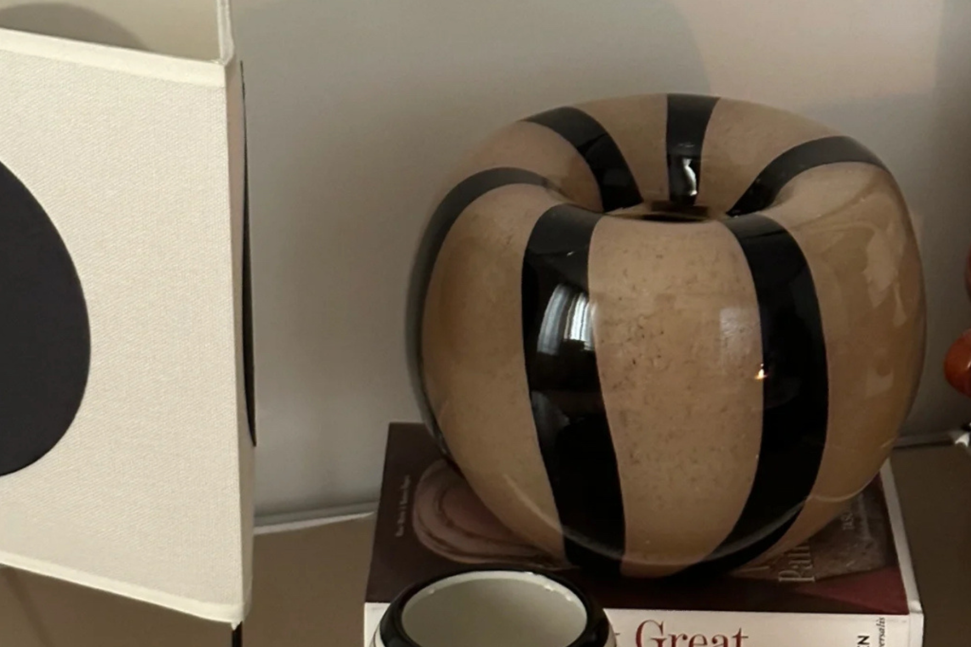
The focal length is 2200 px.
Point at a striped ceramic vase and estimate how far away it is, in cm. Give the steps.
Position in the image: (667, 327)
Edges: (412, 349), (921, 305)
Span in pixels = √((921 - 412)² + (349 - 305)²) = 511 px
Physical span ≈ 17.9 cm
Distance from the camera = focal length × physical span / span in pixels = 2200 × 17.9 / 511 = 77.1 cm
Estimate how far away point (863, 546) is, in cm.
82.9
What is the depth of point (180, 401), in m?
0.703
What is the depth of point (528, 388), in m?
0.766
